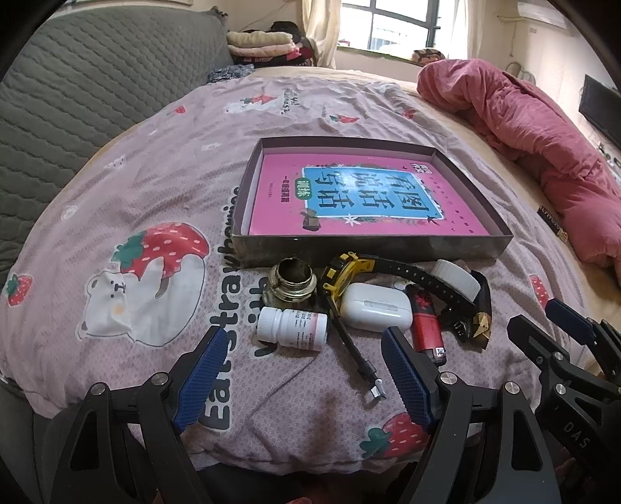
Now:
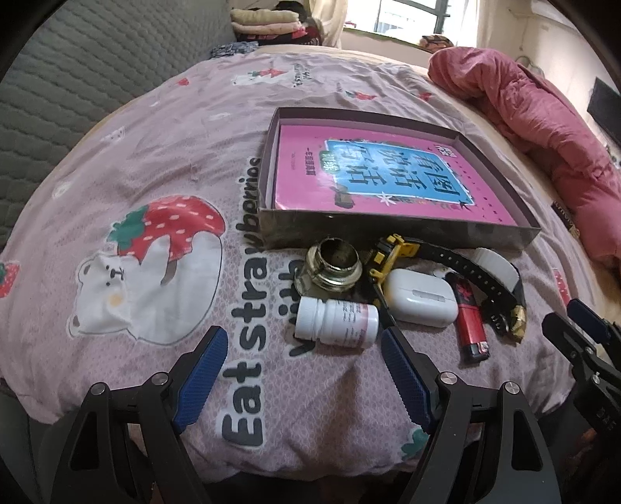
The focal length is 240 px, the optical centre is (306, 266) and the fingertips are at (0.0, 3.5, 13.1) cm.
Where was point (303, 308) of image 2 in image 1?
[263, 316]
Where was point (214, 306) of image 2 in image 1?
[195, 315]
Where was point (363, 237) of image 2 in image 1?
[324, 256]
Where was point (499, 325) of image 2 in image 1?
[461, 332]
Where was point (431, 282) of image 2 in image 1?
[385, 293]
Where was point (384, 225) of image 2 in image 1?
[345, 244]
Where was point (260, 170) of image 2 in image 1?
[236, 201]
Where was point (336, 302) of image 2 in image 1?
[291, 311]
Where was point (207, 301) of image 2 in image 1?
[190, 310]
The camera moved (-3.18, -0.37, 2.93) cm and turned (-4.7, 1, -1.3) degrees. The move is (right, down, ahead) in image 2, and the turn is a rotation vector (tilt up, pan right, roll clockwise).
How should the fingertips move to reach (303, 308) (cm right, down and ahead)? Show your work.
Same point in image 1: (263, 316)
Lens distortion: small
Without the rotation = (263, 316) rotated by (4.7, -1, 1.3) degrees = (258, 295)
Parallax in x = 258 − 303 = -45 px
Pixels from centre = 258 − 306 = -48 px
Depth = (focal length × move right − pixels from centre × move ahead) ÷ parallax = (240 × (-3.18) − (-48) × 2.93) ÷ (-45) = (-763.2 − (-140.64)) ÷ (-45) = -622.56 ÷ (-45) = 13.8 cm
Right of the camera = (x − centre x) × depth ÷ focal length = (303 − 306) × 13.8 ÷ 240 = -0.2 cm
Down from the camera = (y − centre y) × depth ÷ focal length = (308 − 266) × 13.8 ÷ 240 = 2.4 cm
Offset = (right, down, depth) − fingertips = (-0.2, 2.4, 13.8) − (0.0, 3.5, 13.1) = (-0.2, -1.1, 0.7) cm
Between the fingers? maybe
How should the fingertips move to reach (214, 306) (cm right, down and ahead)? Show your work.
Same point in image 1: (195, 315)
Lens distortion: too large to triangulate
Estimated depth ≈ 14.8 cm
Right of the camera ≈ -6.1 cm
Down from the camera ≈ 2.7 cm
Offset = (right, down, depth) − fingertips = (-6.1, 2.7, 14.8) − (0.0, 3.5, 13.1) = (-6.1, -0.8, 1.7) cm
Between the fingers? no
